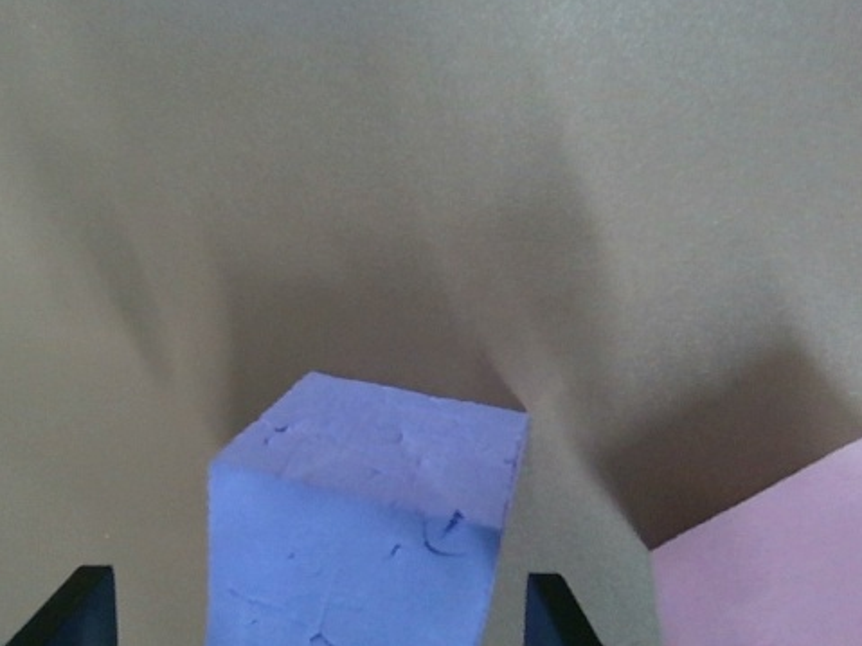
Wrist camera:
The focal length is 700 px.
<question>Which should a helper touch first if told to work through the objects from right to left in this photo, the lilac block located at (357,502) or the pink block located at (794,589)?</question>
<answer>the pink block</answer>
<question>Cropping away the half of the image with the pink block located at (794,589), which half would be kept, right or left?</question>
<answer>left</answer>
